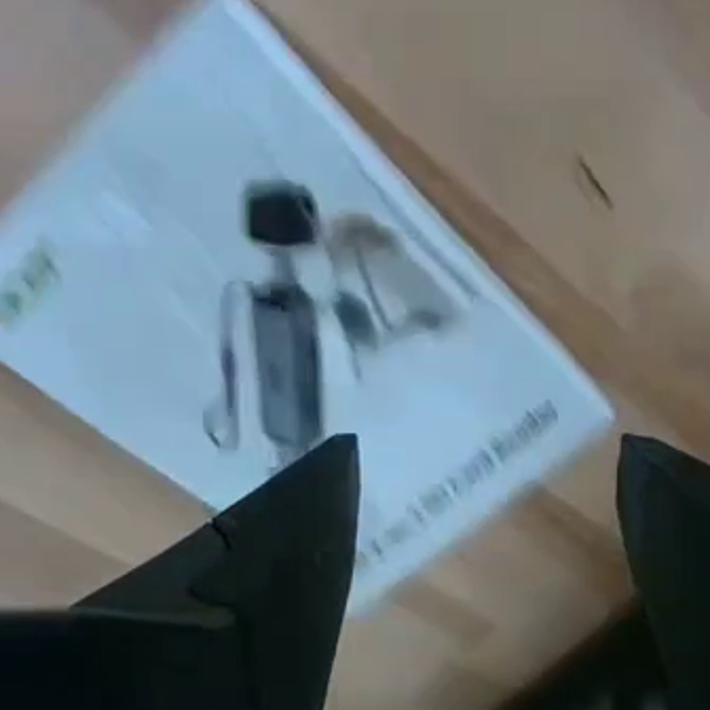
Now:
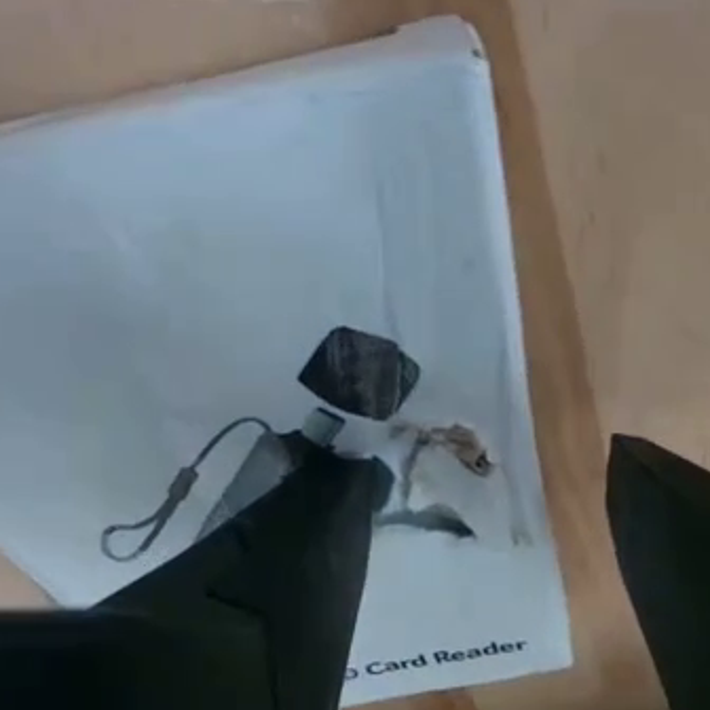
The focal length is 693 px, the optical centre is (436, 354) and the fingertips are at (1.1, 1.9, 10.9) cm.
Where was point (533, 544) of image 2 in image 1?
[484, 293]
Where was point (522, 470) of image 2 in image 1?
[426, 228]
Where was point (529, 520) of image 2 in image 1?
[467, 270]
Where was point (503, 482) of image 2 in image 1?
[420, 249]
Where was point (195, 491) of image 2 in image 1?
[239, 365]
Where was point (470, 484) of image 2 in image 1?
[408, 268]
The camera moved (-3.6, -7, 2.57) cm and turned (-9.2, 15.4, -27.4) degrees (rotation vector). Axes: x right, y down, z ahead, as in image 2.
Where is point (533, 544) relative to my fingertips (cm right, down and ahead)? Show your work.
In image 1: (484, 293)
Lens distortion: small
Without the rotation = (484, 293) rotated by (9.2, -15.4, 27.4) degrees = (353, 166)
Disparity in y = 166 - 544 = -378 px
Pixels from centre = 166 - 354 = -188 px
Depth = (focal length × move down - pixels from centre × move ahead) / disparity = (693 × (-7) - (-188) × 2.57) / (-378) = (-4851 - (-483.16)) / (-378) = -4367.84 / (-378) = 11.6 cm
Right of the camera = (x - centre x) × depth / focal length = (533 - 436) × 11.6 / 693 = 1.6 cm
Down from the camera = (y - centre y) × depth / focal length = (544 - 354) × 11.6 / 693 = 3.2 cm
From the fingertips = (right, down, depth) - fingertips = (1.6, 3.2, 11.6) - (1.1, 1.9, 10.9) = (0.5, 1.3, 0.7) cm
Between the fingers? maybe
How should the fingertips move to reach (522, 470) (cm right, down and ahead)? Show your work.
In image 1: (426, 228)
Lens distortion: small
Without the rotation = (426, 228) rotated by (9.2, -15.4, 27.4) degrees = (329, 71)
Disparity in y = 71 - 470 = -399 px
Pixels from centre = 71 - 354 = -283 px
Depth = (focal length × move down - pixels from centre × move ahead) / disparity = (693 × (-7) - (-283) × 2.57) / (-399) = (-4851 - (-727.31)) / (-399) = -4123.69 / (-399) = 10.3 cm
Right of the camera = (x - centre x) × depth / focal length = (522 - 436) × 10.3 / 693 = 1.3 cm
Down from the camera = (y - centre y) × depth / focal length = (470 - 354) × 10.3 / 693 = 1.7 cm
From the fingertips = (right, down, depth) - fingertips = (1.3, 1.7, 10.3) - (1.1, 1.9, 10.9) = (0.2, -0.2, -0.6) cm
Between the fingers? yes
